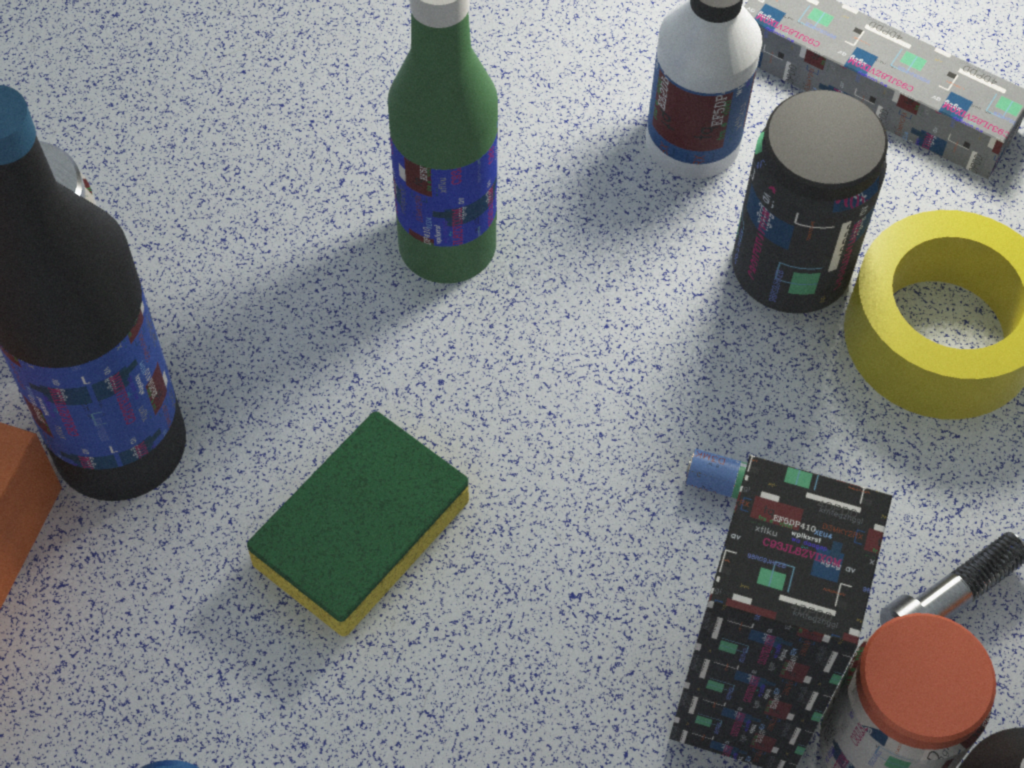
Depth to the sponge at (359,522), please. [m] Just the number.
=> 0.958
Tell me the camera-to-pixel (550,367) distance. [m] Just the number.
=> 1.039
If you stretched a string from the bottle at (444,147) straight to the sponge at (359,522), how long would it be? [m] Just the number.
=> 0.207
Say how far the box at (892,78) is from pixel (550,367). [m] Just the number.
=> 0.285
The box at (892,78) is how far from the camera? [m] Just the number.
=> 1.098
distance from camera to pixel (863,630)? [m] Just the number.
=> 0.961
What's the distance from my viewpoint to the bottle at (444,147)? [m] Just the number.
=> 0.949
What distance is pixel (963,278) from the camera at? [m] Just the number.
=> 1.063
